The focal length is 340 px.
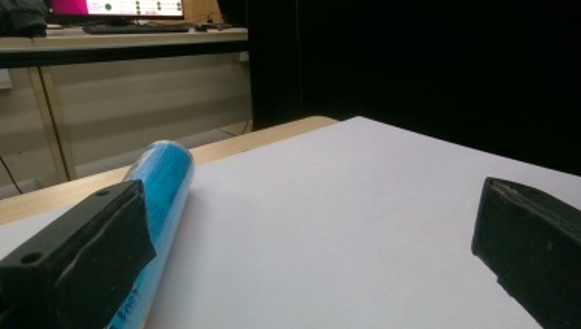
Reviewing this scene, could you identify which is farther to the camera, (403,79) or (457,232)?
(403,79)

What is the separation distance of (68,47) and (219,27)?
1.079 metres

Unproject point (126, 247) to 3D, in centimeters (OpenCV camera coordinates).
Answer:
(-3.7, 1.8, 7.3)

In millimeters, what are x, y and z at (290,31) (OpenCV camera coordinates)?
(-2, -542, 1383)

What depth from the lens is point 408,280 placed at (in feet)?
0.876

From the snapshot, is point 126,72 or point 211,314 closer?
point 211,314

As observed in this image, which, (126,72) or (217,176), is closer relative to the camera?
(217,176)

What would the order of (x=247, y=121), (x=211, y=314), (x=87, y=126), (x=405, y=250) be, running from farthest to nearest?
(x=247, y=121)
(x=87, y=126)
(x=405, y=250)
(x=211, y=314)

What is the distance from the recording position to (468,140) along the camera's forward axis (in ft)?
3.063

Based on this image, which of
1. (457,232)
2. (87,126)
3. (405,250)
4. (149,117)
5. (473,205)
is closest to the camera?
(405,250)

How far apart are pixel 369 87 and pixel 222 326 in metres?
1.060

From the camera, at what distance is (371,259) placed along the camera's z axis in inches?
11.30

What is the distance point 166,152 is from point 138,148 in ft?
4.379

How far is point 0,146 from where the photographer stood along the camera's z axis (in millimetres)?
1136

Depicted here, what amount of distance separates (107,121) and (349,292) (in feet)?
4.688

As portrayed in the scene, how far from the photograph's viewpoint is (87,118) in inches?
52.13

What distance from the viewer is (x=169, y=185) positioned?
28.8cm

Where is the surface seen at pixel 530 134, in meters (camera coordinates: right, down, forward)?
(0.565, -0.071, 0.811)

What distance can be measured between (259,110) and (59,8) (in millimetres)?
978

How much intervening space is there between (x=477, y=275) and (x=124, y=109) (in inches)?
58.17

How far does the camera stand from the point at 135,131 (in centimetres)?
149.6

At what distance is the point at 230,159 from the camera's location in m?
0.458

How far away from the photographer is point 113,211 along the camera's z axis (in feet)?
0.231
